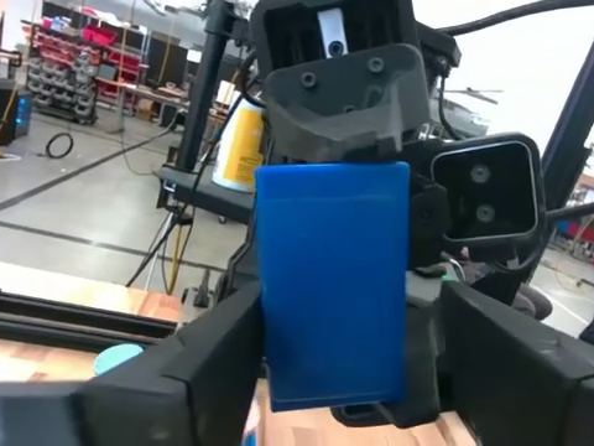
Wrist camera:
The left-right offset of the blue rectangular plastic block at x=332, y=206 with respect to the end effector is 0.007 m to the left.
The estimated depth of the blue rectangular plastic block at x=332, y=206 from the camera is 0.094 m.
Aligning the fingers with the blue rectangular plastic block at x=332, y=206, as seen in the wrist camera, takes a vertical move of 0.028 m up.
